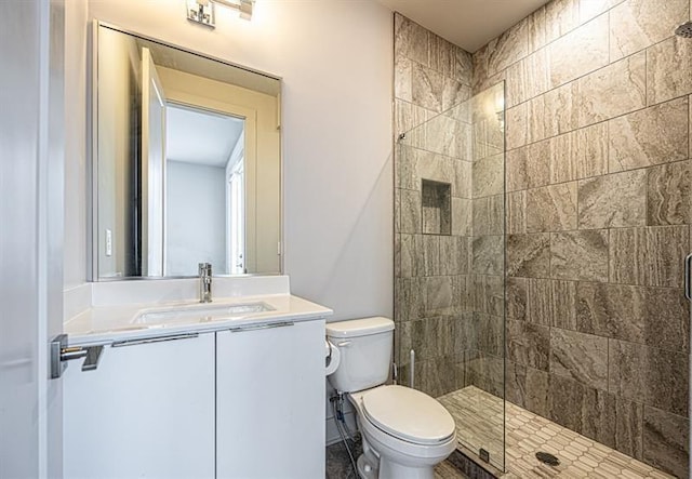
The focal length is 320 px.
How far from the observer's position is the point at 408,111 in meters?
2.18

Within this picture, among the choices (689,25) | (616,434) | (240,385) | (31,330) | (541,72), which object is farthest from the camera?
(541,72)

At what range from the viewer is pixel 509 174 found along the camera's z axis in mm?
2299

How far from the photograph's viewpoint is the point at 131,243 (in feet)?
4.65

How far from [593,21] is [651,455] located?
238cm

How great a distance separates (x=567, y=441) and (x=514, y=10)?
8.81ft

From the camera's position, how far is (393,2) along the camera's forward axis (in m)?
2.05

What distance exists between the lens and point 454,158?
211cm

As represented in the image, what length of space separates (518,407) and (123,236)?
102 inches

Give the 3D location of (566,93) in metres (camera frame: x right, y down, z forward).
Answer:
(1.38, -0.91, 1.98)

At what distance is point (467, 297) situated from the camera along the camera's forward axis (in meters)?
2.12

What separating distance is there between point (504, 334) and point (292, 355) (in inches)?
61.7

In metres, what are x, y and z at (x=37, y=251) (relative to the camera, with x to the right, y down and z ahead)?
(-0.51, 0.02, 0.52)

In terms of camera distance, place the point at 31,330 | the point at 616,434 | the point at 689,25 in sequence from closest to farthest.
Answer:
the point at 31,330
the point at 689,25
the point at 616,434

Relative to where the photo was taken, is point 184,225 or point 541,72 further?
point 541,72

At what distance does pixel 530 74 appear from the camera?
2.18 meters

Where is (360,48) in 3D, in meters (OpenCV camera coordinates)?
(0.09, -1.21, 2.00)

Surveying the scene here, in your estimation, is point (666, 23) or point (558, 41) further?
point (558, 41)

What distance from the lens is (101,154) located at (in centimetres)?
134

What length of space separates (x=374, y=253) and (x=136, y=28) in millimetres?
1649

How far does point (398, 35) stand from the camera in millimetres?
2135

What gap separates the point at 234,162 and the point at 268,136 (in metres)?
0.23
